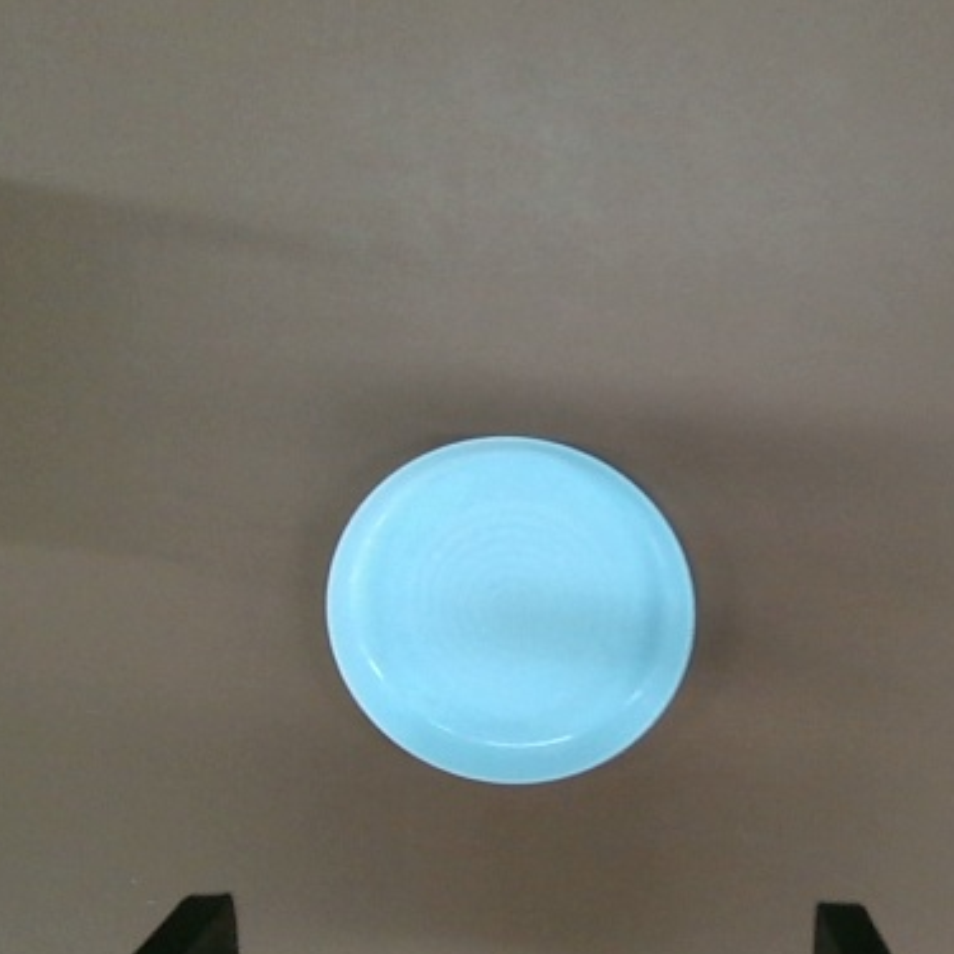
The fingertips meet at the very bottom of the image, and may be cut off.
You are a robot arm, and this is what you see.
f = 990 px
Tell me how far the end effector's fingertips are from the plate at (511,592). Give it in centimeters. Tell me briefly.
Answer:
Around 34.7 centimetres, I'd say.
